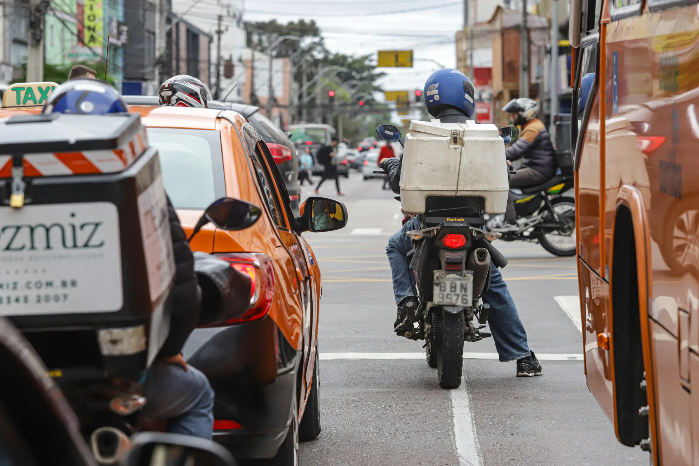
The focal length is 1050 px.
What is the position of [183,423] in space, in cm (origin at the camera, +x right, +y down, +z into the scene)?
(-43, 50, 274)

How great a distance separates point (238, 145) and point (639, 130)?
1.58 metres

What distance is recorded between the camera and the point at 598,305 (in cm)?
448

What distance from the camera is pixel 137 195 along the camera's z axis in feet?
7.47

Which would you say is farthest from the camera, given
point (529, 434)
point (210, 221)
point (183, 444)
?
point (529, 434)

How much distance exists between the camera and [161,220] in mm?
2498

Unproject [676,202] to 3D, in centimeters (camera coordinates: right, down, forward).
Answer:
(95, -9, 304)

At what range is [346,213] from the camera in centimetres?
508

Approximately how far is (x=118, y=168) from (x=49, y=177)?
148mm

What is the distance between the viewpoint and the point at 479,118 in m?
68.7

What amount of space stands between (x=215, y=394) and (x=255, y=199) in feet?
3.03

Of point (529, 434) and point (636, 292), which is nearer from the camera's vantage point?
point (636, 292)

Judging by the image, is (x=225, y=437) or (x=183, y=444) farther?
(x=225, y=437)

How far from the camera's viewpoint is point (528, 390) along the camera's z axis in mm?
6582

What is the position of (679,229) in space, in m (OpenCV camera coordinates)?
(0.95, -0.01, 3.01)

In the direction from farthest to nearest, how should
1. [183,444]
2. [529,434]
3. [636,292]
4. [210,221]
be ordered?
[529,434] → [636,292] → [210,221] → [183,444]

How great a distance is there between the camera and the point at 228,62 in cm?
5750

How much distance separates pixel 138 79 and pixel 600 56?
162 ft

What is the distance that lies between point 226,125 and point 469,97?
8.95 feet

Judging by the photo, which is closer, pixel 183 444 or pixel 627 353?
pixel 183 444

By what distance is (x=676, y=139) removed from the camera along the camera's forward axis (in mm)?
3094

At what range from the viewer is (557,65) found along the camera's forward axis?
119 feet

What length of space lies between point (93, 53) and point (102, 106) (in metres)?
33.7
